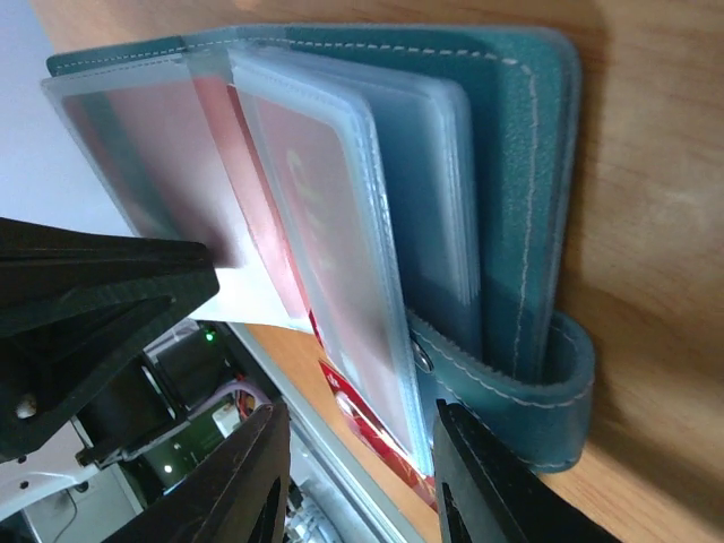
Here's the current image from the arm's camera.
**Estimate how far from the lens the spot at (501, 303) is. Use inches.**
Roughly 2.8in

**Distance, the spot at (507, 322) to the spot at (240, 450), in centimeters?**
Roughly 4.7cm

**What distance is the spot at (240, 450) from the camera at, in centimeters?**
Roughly 7.0cm

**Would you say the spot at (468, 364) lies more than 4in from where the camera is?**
No

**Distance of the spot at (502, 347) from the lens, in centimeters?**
Roughly 7.5cm

